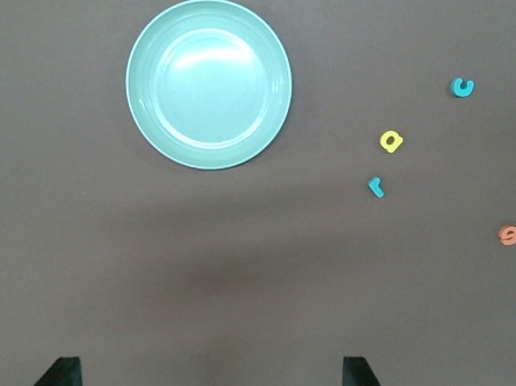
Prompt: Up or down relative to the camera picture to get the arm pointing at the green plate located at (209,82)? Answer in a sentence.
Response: It has to go up to point at the green plate.

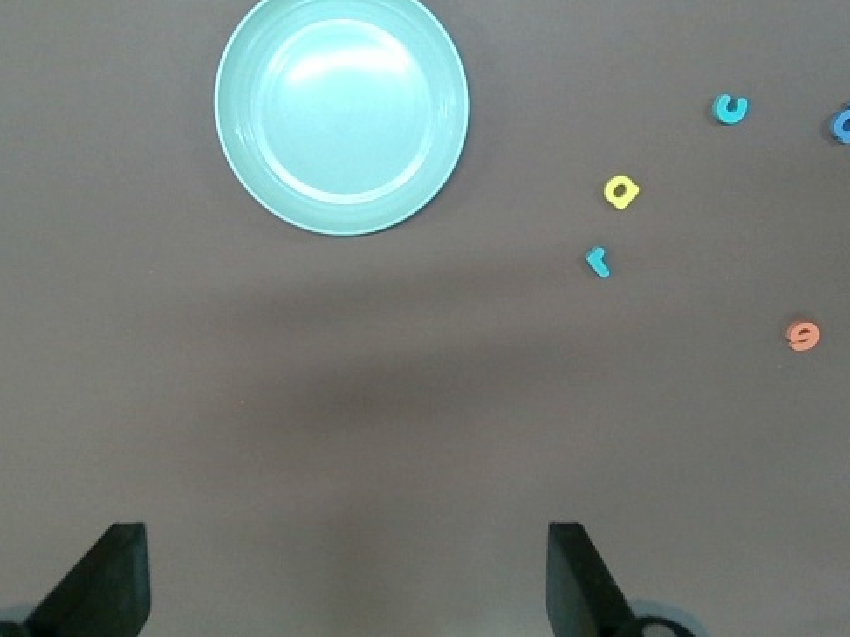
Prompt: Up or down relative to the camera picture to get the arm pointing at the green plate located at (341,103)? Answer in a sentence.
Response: It has to go up to point at the green plate located at (341,103).

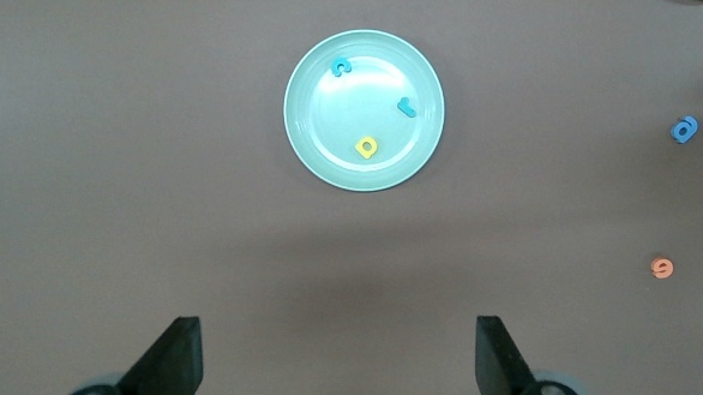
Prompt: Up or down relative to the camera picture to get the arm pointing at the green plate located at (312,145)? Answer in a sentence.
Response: It has to go up to point at the green plate.

